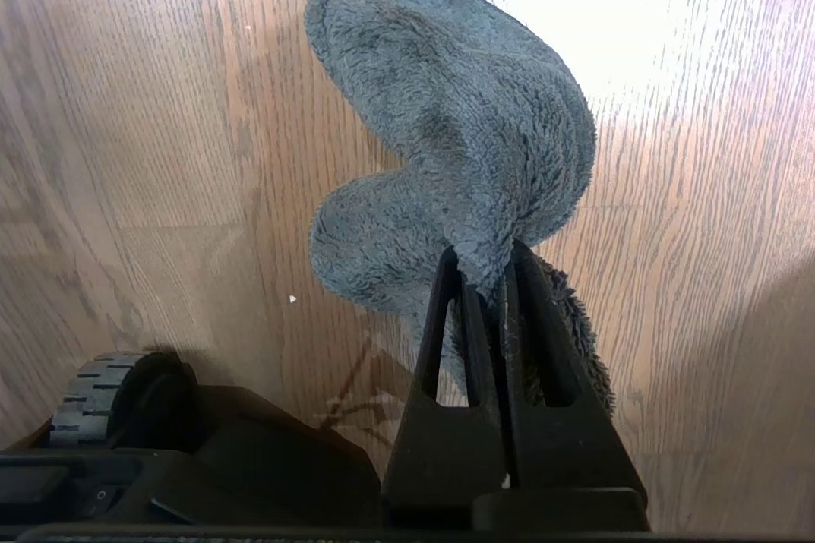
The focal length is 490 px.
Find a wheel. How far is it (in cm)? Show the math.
Location: (112, 380)
Opposite edges: (84, 364), (129, 420)
Size in the image = √((129 − 84)² + (420 − 364)²) = 72 px
Real size ≈ 6.8 cm
Depth = focal length × real size ÷ size in the image = 490 × 6.8 ÷ 72 = 46.3 cm
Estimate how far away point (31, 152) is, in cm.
44.4
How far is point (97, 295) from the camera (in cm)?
50.2
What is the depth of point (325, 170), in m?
0.45
